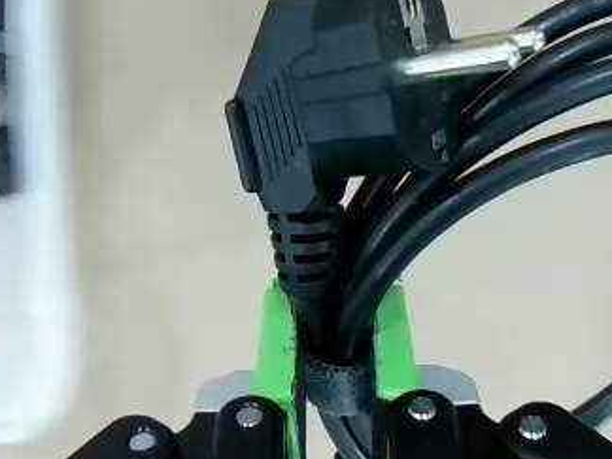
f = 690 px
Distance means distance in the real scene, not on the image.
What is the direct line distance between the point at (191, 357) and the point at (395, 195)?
About 0.297 m.
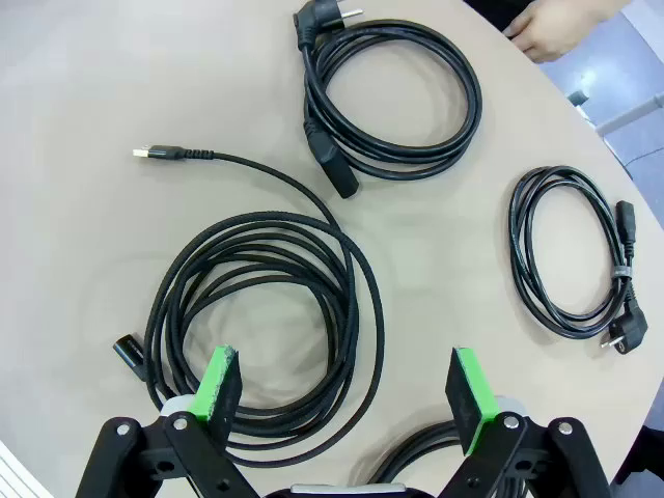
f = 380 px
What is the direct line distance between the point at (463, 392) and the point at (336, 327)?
About 0.130 m.
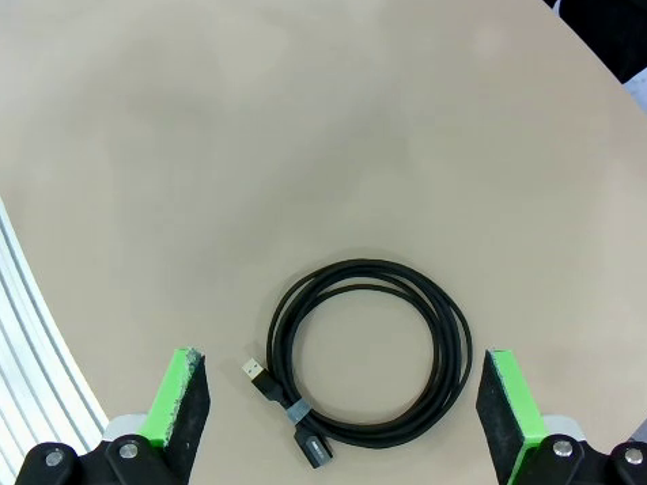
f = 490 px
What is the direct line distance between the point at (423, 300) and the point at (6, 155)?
About 0.423 m.
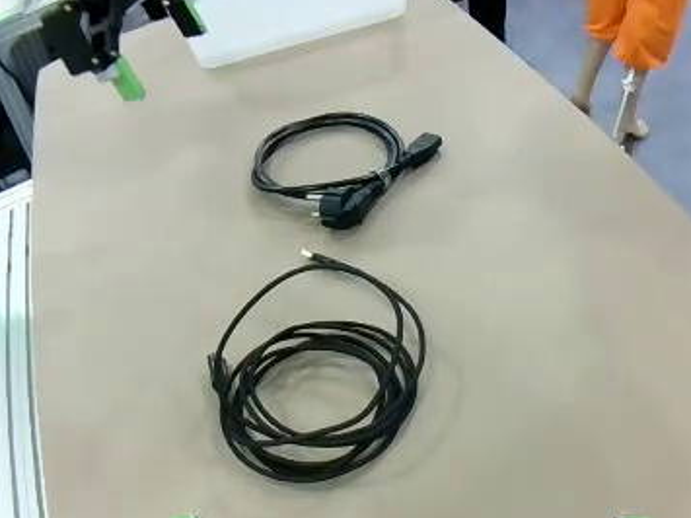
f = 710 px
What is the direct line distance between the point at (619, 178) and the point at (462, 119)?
About 0.184 m.
